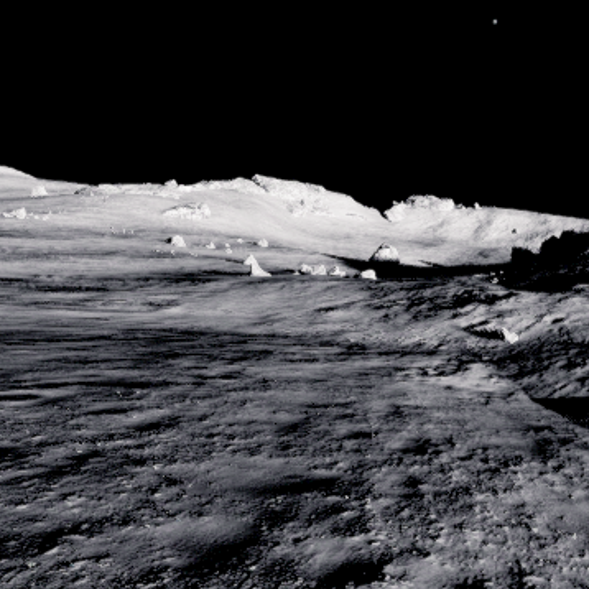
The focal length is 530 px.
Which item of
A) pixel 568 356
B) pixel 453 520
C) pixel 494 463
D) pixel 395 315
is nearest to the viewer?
pixel 453 520

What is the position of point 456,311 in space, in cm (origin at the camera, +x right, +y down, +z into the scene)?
(806, 90, 2503)

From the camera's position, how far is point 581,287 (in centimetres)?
3214

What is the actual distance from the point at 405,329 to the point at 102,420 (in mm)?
16040

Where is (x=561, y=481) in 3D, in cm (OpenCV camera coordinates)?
(380, 266, 698)

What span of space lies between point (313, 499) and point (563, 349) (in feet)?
53.4

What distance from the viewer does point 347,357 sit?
16.7 meters

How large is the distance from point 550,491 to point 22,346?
43.9 feet

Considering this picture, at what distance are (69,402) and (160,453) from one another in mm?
2963

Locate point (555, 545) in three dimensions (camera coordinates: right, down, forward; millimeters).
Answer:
(2697, 2603, 5101)

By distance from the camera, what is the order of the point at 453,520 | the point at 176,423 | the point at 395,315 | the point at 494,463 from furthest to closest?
1. the point at 395,315
2. the point at 176,423
3. the point at 494,463
4. the point at 453,520

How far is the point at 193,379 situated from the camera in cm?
1200

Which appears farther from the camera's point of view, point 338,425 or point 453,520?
point 338,425

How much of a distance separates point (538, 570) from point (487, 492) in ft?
5.79

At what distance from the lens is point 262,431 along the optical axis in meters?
8.53

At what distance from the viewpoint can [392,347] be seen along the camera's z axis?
19848mm

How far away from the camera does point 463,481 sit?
6707 mm

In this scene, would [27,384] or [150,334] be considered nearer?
[27,384]

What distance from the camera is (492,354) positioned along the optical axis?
19.5 metres

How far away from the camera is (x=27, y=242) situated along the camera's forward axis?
2321 inches

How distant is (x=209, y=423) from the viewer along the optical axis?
881 cm

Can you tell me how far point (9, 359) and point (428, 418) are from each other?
31.2ft
